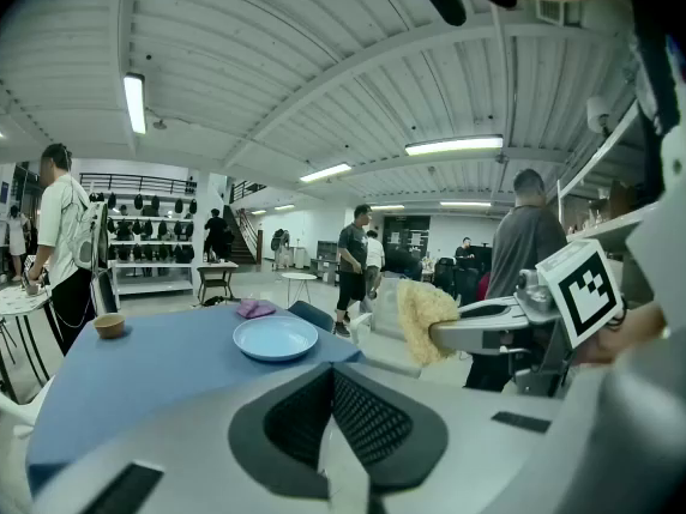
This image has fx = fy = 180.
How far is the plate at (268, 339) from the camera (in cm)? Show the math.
Real span ~ 24.1 cm
Edge pixels: (234, 339), (316, 339)
Span in the image = 316 - 234 = 82 px
Depth = focal length * real span / span in the image = 180 * 24.1 / 82 = 52.9 cm
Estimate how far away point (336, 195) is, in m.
4.682
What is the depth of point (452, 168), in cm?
261.4
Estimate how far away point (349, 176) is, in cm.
339.6
